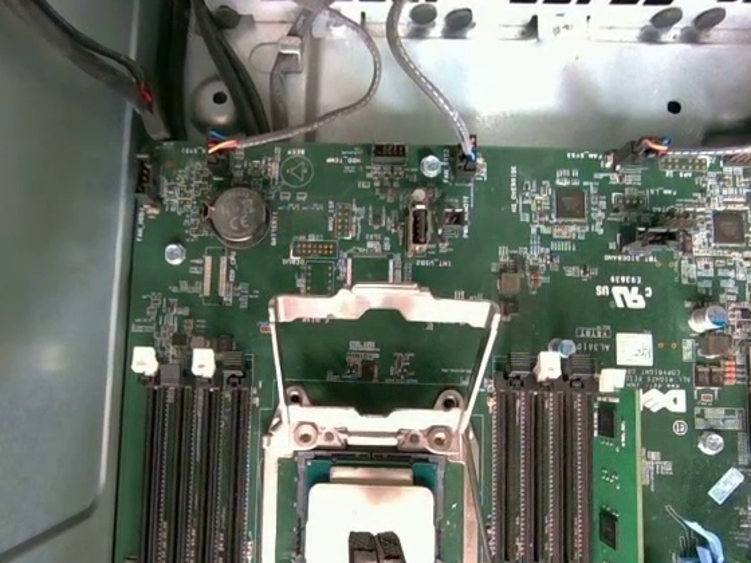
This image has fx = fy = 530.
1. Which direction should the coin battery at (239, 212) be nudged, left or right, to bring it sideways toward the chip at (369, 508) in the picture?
right
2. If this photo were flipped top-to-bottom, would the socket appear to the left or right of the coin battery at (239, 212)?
right
